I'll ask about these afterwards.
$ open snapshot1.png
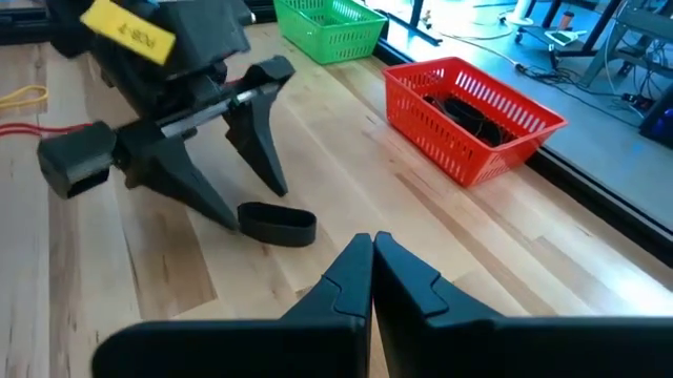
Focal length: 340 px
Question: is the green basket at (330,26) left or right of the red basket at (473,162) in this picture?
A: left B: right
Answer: A

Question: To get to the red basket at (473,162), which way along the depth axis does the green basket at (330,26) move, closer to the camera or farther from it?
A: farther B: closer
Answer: B

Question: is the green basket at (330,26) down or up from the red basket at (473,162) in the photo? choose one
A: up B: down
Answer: A

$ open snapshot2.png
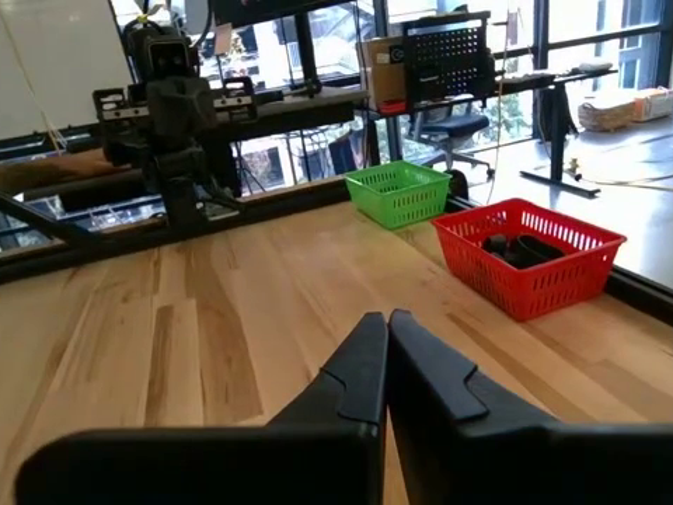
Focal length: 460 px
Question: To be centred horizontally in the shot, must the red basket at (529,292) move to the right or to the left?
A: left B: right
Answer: A

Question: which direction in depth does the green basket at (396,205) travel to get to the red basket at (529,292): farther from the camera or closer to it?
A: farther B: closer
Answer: B

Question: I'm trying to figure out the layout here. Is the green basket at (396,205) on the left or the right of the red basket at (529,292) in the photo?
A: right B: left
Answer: B

